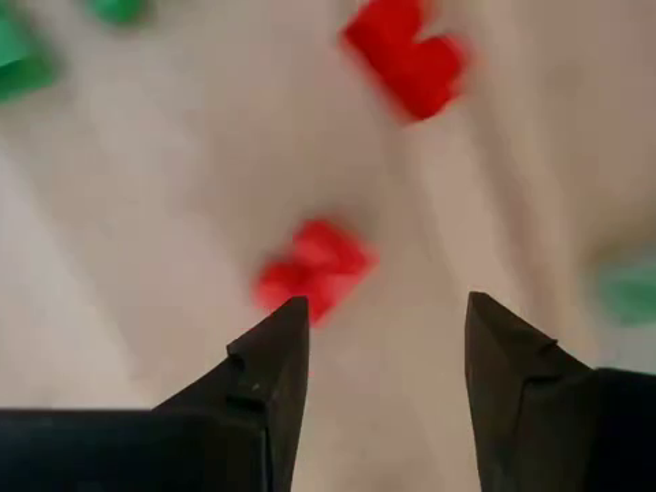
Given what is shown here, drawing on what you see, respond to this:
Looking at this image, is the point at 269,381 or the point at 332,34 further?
the point at 332,34

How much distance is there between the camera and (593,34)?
0.271 metres

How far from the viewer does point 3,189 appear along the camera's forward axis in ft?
0.736

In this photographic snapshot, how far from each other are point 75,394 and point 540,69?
0.337m

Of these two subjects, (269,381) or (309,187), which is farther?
(309,187)

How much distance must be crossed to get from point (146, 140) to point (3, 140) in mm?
70

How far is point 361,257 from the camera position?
0.259 meters

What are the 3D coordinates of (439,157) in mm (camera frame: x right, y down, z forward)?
(66, -53, 267)

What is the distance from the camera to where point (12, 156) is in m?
0.222

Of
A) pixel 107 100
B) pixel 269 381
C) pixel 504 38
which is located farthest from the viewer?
pixel 504 38

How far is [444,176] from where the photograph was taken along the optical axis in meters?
0.270

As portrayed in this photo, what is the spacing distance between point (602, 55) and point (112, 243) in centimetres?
31.1

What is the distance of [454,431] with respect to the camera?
1.019 ft

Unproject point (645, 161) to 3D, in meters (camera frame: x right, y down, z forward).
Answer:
(0.210, -0.056, 0.296)

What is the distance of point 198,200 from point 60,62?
3.75 inches

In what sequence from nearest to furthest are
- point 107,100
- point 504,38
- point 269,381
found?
1. point 269,381
2. point 107,100
3. point 504,38

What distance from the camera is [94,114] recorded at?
0.741 feet

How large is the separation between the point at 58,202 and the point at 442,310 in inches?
9.23

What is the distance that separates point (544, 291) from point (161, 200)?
251mm

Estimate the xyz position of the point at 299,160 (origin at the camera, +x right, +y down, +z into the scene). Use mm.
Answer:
(-16, -48, 251)

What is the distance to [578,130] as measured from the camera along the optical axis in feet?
0.923

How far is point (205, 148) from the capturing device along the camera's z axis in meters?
0.240
